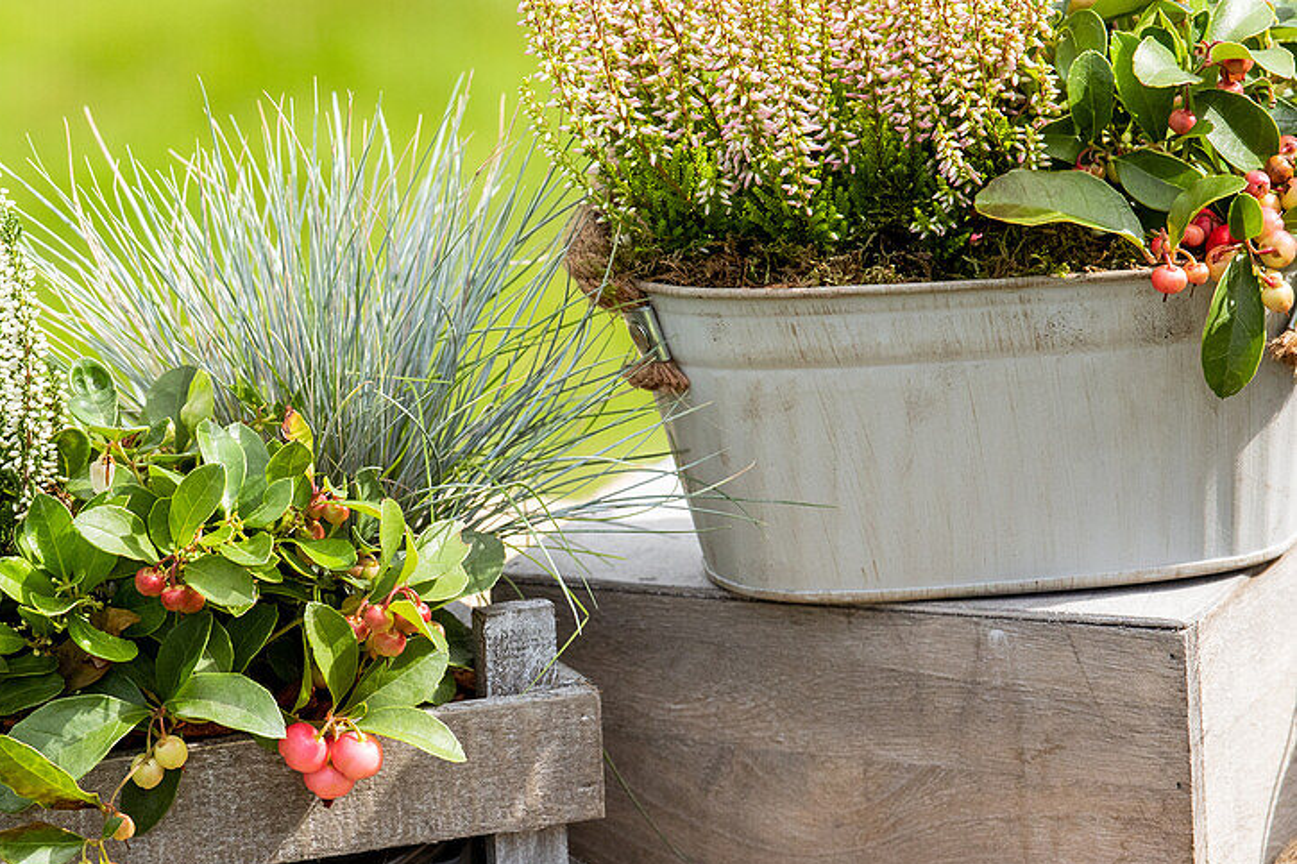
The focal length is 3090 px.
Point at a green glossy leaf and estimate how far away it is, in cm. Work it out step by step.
Pixel: (1059, 201)
Edge pixels: (983, 190), (1138, 219)
Size in the image = √((1138 − 983)² + (219 − 190)²) = 158 px
True size ≈ 4.9 cm
Distance = focal length × true size ÷ size in the image = 3090 × 4.9 ÷ 158 = 95.8 cm
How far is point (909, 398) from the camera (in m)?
1.024
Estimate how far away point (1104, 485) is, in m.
1.031
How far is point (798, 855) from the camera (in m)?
1.102
